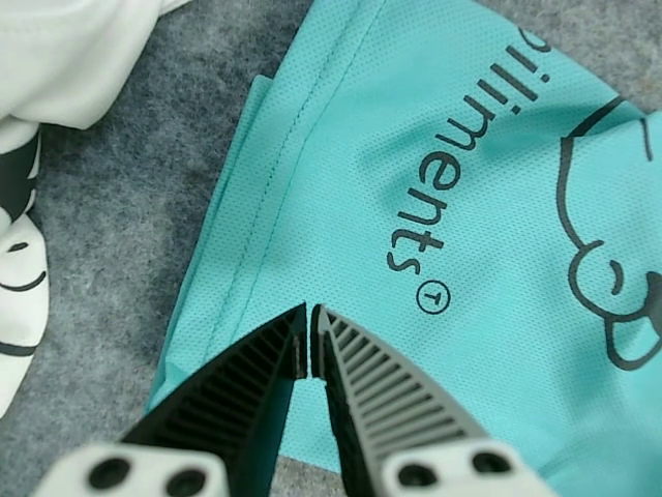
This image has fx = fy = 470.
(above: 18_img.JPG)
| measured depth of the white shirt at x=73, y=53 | 125 millimeters |
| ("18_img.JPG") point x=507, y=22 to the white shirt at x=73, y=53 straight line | 126 millimeters |
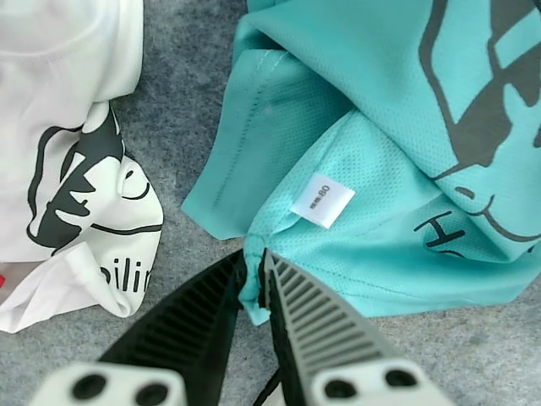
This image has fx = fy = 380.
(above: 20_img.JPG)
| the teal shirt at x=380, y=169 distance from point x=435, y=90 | 34 millimeters |
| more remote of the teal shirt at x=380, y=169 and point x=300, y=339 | the teal shirt at x=380, y=169 |
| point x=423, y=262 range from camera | 183 millimeters |
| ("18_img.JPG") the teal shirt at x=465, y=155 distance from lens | 150 millimeters |
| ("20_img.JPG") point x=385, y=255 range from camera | 178 millimeters |
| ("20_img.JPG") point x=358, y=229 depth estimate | 155 millimeters |
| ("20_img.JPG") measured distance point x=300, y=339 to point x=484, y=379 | 243 millimeters |
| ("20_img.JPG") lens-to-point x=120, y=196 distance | 192 millimeters |
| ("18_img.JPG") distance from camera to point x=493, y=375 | 159 millimeters |
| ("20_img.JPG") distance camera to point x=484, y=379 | 263 millimeters |
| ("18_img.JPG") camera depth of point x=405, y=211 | 151 millimeters |
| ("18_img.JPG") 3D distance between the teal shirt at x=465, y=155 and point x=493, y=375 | 74 millimeters |
